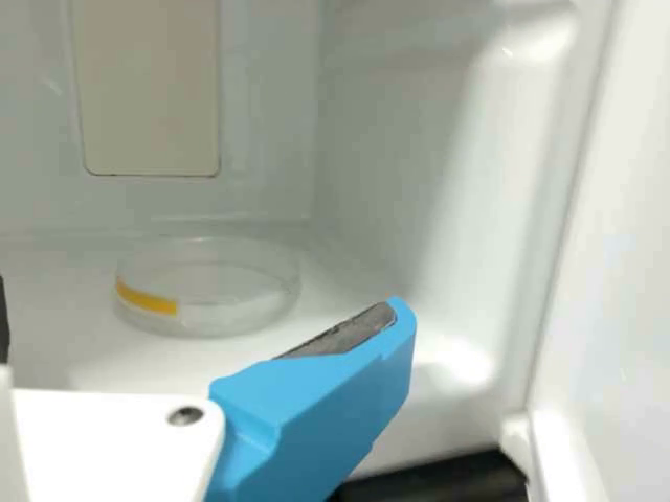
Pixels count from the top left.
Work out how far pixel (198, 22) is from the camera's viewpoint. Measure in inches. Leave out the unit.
14.0
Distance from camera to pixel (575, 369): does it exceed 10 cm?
yes
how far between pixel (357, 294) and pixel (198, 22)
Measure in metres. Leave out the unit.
0.241
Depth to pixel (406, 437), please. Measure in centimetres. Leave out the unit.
19.2
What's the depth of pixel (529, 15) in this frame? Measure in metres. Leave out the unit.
0.175
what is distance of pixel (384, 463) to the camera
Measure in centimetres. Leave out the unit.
19.2
